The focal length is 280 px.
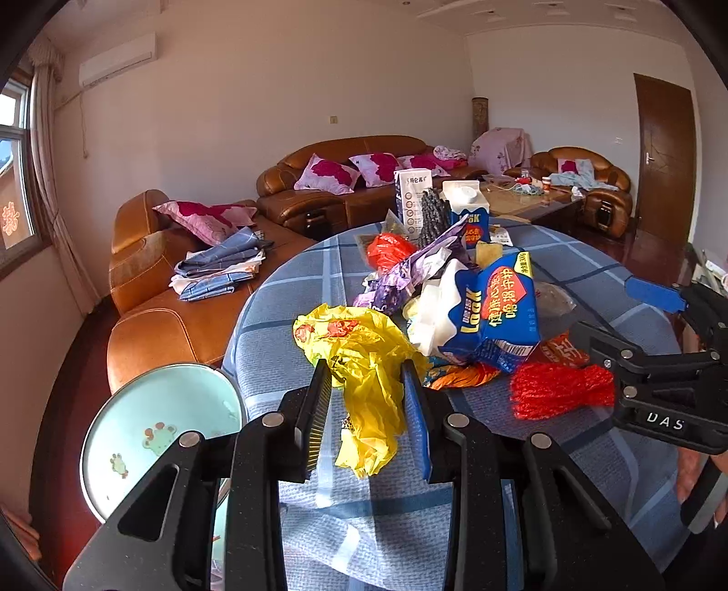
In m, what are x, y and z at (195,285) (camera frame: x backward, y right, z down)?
(-0.856, -0.589, -0.044)

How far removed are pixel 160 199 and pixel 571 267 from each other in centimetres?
192.5

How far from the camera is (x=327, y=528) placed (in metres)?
0.136

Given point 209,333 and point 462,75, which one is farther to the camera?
point 462,75

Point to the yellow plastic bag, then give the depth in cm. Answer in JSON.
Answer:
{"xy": [364, 364], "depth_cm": 11.2}

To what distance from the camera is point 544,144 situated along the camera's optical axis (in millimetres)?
2855

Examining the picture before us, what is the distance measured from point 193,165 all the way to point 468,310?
2683 mm

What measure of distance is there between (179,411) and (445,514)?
33.7 cm

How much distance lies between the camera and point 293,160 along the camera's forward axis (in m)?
2.281

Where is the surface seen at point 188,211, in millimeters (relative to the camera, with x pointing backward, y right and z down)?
(-1239, -945, -465)

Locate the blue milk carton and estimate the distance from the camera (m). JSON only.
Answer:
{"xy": [496, 314], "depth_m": 0.162}

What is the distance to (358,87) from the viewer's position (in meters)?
2.496

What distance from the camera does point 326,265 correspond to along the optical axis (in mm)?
422

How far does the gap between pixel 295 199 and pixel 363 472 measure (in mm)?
1949

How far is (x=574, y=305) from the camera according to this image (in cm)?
23.7

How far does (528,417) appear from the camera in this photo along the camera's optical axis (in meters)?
0.163

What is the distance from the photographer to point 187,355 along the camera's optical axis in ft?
2.369

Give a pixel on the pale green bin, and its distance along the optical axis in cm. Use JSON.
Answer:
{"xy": [159, 437], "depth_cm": 26.9}

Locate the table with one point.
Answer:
(291, 328)

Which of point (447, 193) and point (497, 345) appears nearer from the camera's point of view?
point (497, 345)

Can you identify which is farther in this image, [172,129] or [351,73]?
[351,73]
